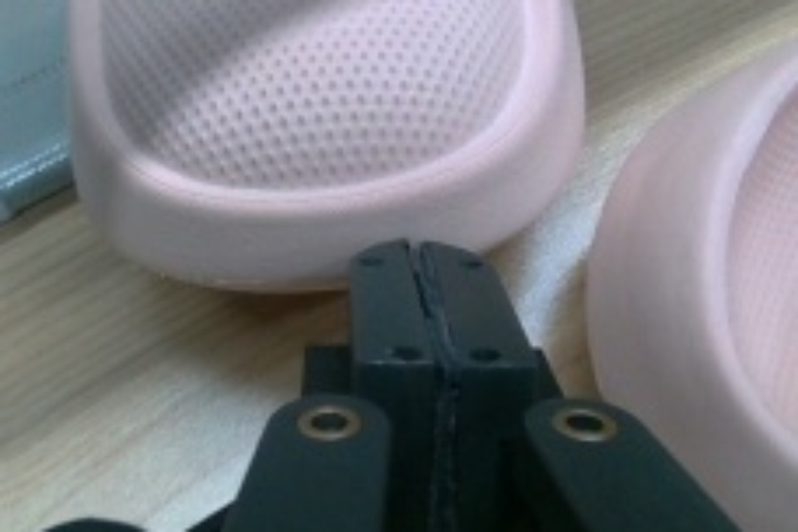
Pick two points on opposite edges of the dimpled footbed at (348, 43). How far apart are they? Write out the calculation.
Physical span ≈ 6.2 cm
Endpoints: (106, 43), (519, 43)
Apparent span = 519 − 106 = 413 px
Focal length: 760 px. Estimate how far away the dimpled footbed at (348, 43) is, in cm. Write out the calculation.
Depth = focal length × physical span / apparent span = 760 × 6.2 / 413 = 11.4 cm
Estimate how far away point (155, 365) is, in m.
0.137
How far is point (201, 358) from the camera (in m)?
0.138
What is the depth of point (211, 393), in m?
0.135
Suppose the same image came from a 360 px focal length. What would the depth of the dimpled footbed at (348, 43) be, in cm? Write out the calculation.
Depth = focal length × physical span / apparent span = 360 × 6.2 / 413 = 5.4 cm
